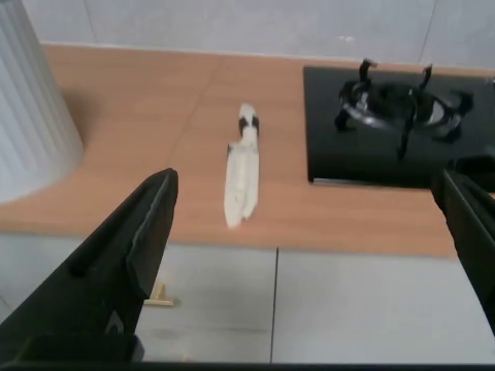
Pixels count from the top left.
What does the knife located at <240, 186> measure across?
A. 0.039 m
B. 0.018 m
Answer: A
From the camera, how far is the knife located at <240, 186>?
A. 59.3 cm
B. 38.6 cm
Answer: B
